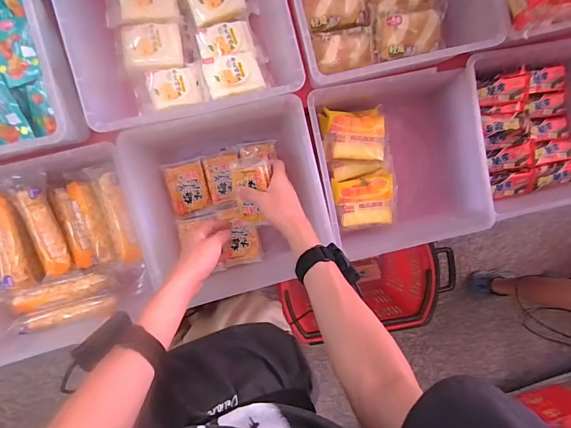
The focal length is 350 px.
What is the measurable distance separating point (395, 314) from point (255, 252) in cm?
87.7

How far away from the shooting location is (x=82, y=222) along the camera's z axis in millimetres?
619

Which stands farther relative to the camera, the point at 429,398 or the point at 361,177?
the point at 361,177

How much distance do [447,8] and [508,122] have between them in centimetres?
25.0

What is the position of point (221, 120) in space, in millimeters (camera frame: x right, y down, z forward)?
(-109, -161, 604)

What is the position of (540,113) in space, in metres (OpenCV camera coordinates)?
(0.526, -0.207, 0.709)

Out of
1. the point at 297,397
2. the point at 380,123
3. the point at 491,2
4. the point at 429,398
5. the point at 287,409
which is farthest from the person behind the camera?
the point at 380,123

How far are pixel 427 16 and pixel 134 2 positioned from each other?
0.472 metres

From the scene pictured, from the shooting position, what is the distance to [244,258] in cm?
66.7

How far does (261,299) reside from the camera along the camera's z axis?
708 millimetres

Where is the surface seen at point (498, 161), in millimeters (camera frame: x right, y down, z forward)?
(431, -106, 698)

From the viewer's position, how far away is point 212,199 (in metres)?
0.687

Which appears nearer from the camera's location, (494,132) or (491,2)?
(491,2)

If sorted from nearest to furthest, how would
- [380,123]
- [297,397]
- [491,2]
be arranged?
1. [297,397]
2. [491,2]
3. [380,123]

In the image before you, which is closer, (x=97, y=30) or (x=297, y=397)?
(x=297, y=397)

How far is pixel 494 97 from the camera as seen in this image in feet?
2.206

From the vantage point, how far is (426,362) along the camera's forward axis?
154.6 cm

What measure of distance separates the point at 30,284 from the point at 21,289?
14 mm

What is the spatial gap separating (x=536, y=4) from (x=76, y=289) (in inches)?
32.50

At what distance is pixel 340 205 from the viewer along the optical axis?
2.200 ft

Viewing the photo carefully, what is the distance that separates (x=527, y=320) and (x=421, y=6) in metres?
1.343

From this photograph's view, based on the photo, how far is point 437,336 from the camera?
1.562m

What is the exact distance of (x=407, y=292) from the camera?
4.205ft
